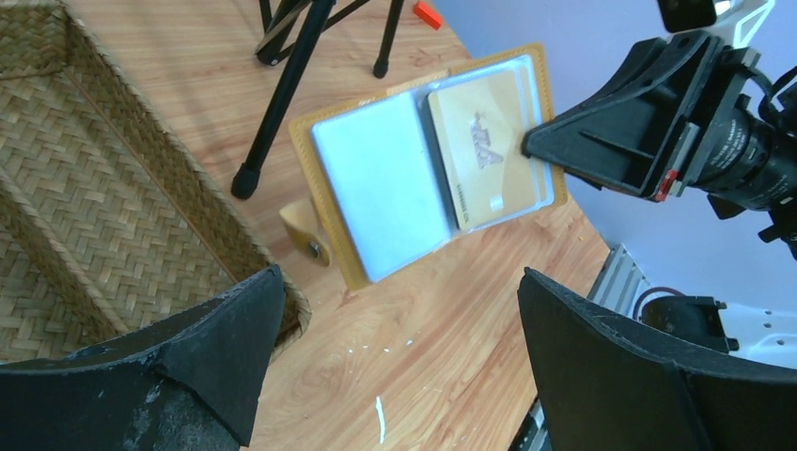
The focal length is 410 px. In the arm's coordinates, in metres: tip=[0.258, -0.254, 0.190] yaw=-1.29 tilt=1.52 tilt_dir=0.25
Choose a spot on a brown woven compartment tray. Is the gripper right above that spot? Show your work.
Brown woven compartment tray: pixel (120, 218)
Where the gripper would land: (254, 384)
Gap right in the image ~ -0.111 m
Gap up in the image ~ 0.087 m
Image right, in the arm's axes = (cos(yaw), sin(yaw)) = (cos(-1.29), sin(-1.29)) = (0.277, -0.961)
Image up, in the arm's axes = (-sin(yaw), cos(yaw)) = (0.961, 0.277)
Move = gap right * image right + gap up * image up = -0.111 * (0.277, -0.961) + 0.087 * (0.961, 0.277) = (0.053, 0.131) m
Target = tip + move = (0.258, -0.254) + (0.053, 0.131) = (0.311, -0.123) m
Distance to move = sqrt(0.053**2 + 0.131**2) = 0.141 m
Lined up (within 0.02 m)? 0.141 >= 0.02, so no
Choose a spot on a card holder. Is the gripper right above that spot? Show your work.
Card holder: pixel (422, 176)
Where the gripper would land: (254, 384)
Gap right in the image ~ 0.032 m
Gap up in the image ~ 0.091 m
Image right, in the arm's axes = (cos(yaw), sin(yaw)) = (cos(-1.29), sin(-1.29)) = (0.277, -0.961)
Image up, in the arm's axes = (-sin(yaw), cos(yaw)) = (0.961, 0.277)
Move = gap right * image right + gap up * image up = 0.032 * (0.277, -0.961) + 0.091 * (0.961, 0.277) = (0.096, -0.006) m
Target = tip + move = (0.258, -0.254) + (0.096, -0.006) = (0.354, -0.260) m
Distance to move = sqrt(0.096**2 + (-0.006)**2) = 0.096 m
Lined up (within 0.02 m)? 0.096 >= 0.02, so no
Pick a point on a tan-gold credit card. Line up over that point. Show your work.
Tan-gold credit card: pixel (479, 119)
Where the gripper would land: (254, 384)
Gap right in the image ~ 0.049 m
Gap up in the image ~ 0.117 m
Image right, in the arm's axes = (cos(yaw), sin(yaw)) = (cos(-1.29), sin(-1.29)) = (0.277, -0.961)
Image up, in the arm's axes = (-sin(yaw), cos(yaw)) = (0.961, 0.277)
Move = gap right * image right + gap up * image up = 0.049 * (0.277, -0.961) + 0.117 * (0.961, 0.277) = (0.126, -0.015) m
Target = tip + move = (0.258, -0.254) + (0.126, -0.015) = (0.384, -0.269) m
Distance to move = sqrt(0.126**2 + (-0.015)**2) = 0.127 m
Lined up already (within 0.02 m)? 0.127 >= 0.02, so no
